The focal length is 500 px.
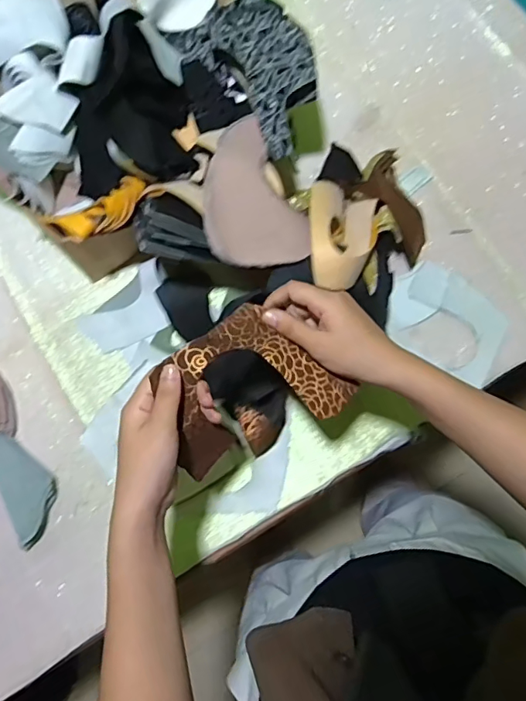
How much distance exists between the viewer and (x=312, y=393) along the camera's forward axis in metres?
0.42

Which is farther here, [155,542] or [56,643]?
[56,643]

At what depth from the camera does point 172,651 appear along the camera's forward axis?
35.7cm

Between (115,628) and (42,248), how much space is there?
472 mm

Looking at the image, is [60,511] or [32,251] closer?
[60,511]

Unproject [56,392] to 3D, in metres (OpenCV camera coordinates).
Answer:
(-0.253, 0.052, 0.612)

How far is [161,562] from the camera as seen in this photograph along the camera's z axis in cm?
37.4

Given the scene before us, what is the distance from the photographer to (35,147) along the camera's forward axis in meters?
0.52

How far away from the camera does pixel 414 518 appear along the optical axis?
58.9cm

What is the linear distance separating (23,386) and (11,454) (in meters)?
0.09

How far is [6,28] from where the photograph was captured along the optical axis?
19.80 inches

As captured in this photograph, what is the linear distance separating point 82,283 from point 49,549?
12.32 inches

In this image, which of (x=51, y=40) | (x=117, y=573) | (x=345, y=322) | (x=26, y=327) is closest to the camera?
(x=117, y=573)

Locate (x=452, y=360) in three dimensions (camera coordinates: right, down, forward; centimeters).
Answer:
(22.3, 1.1, 58.7)

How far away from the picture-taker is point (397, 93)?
0.66m

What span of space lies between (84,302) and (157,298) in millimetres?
94

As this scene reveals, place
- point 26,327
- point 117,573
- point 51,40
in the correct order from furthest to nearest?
point 26,327
point 51,40
point 117,573

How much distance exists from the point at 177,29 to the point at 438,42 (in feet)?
1.14

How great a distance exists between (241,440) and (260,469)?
38mm

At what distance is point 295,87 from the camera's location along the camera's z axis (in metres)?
0.50

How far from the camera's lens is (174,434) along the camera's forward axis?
1.250 ft

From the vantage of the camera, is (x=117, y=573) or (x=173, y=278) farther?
(x=173, y=278)

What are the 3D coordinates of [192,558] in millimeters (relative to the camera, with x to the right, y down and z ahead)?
(-76, 224, 540)
